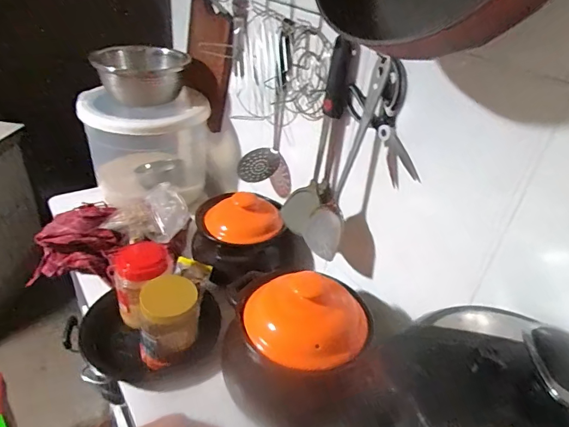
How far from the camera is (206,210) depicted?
931 mm

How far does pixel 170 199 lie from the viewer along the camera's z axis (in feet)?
3.257

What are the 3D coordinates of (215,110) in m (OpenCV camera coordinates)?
(-0.189, -0.279, 1.120)

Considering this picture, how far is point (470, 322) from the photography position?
45.6cm

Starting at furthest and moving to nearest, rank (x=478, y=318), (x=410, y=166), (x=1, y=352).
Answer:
(x=1, y=352) → (x=410, y=166) → (x=478, y=318)

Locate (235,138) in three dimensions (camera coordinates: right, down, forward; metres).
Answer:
(-0.141, -0.219, 1.197)

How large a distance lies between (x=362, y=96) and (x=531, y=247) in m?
0.357

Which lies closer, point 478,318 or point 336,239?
point 478,318

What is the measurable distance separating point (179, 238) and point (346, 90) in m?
0.555

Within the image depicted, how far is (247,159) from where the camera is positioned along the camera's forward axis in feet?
3.129

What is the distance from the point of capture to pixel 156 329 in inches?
26.50

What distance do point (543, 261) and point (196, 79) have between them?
33.13 inches

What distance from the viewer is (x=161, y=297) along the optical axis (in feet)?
2.145

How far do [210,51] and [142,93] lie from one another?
20.8 cm

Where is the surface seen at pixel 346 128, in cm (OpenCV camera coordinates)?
(11.1, -15.1, 73.2)

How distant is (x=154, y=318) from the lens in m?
0.663

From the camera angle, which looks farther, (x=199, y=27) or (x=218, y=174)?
(x=218, y=174)

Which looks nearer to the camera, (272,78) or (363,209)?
(363,209)

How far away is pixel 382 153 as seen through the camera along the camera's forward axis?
665 mm

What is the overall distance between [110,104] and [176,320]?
643 mm

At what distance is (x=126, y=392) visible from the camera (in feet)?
2.291

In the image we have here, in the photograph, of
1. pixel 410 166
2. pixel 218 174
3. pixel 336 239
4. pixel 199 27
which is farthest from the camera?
pixel 218 174

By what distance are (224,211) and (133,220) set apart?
23.7 centimetres
